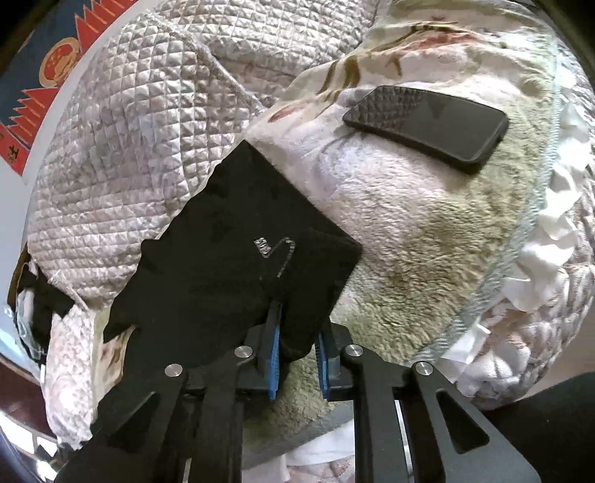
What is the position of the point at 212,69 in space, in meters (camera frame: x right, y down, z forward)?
(-0.176, -0.381, 0.349)

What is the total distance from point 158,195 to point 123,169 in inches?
4.71

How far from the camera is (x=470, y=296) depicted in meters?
0.091

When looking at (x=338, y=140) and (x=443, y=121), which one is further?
(x=338, y=140)

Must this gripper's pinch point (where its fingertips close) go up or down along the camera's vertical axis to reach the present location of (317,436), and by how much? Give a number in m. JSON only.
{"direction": "down", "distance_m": 0.080}

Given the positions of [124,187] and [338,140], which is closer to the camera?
[338,140]

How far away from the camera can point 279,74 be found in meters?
0.413

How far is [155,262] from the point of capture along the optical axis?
13.67 inches

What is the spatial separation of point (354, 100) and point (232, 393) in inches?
11.57

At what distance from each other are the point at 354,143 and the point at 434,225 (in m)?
0.115

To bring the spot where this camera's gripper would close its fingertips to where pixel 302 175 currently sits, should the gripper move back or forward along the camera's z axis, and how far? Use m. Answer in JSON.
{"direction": "forward", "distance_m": 0.096}

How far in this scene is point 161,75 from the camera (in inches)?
11.78

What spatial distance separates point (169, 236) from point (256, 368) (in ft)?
1.191

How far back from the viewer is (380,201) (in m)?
0.144

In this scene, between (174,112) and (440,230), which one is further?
(174,112)

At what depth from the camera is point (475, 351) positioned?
84 mm

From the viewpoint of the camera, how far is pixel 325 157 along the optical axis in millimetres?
204

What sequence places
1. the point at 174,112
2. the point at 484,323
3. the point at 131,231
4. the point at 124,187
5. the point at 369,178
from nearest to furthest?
the point at 484,323 < the point at 369,178 < the point at 174,112 < the point at 124,187 < the point at 131,231

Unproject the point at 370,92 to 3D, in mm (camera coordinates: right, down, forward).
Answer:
(90, -191, 220)

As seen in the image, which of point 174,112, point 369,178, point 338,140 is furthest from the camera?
point 174,112

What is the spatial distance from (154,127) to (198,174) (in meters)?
0.158

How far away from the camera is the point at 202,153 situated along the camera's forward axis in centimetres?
46.1

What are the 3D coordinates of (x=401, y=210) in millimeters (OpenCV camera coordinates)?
(67, -25, 132)

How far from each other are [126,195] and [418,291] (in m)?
0.606

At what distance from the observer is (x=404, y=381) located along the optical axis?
0.207 feet

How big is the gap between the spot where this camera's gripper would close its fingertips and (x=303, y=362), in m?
0.036

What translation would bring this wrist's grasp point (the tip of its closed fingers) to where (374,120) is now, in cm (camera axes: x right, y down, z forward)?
(7.2, -15.6, 5.0)
